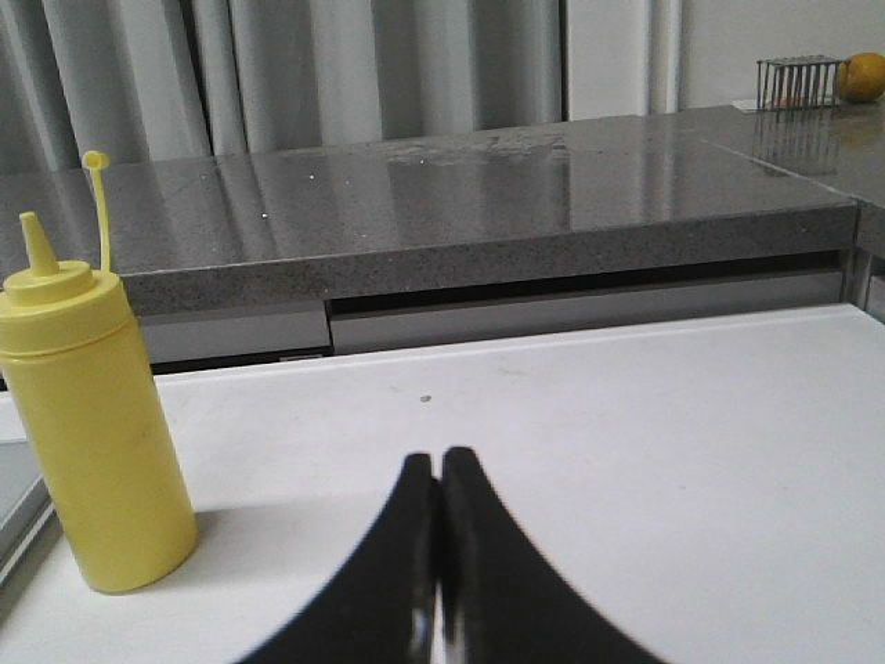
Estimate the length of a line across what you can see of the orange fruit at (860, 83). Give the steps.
Actual size ≈ 6.6 cm
Endpoints: (860, 54), (860, 101)
Size in pixels = 101 − 54 = 47 px
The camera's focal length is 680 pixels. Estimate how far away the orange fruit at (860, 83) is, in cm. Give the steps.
Distance from the camera = focal length × actual size / size in pixels = 680 × 6.6 / 47 = 95.5 cm
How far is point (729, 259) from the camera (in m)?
0.58
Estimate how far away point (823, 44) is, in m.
1.10
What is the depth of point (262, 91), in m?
1.12
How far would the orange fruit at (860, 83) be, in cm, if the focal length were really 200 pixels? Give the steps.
Distance from the camera = focal length × actual size / size in pixels = 200 × 6.6 / 47 = 28.1 cm
